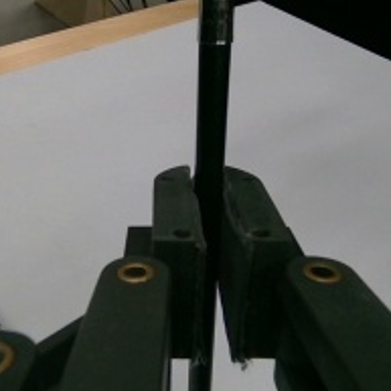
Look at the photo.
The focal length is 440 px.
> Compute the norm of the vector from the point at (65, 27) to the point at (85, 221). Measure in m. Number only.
1.786
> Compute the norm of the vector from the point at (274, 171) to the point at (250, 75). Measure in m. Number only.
0.146
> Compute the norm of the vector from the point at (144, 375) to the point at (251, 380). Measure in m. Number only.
0.192
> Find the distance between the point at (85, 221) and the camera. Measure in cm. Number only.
28.9
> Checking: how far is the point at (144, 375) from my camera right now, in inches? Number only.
2.1
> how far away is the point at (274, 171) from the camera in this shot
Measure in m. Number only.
0.348
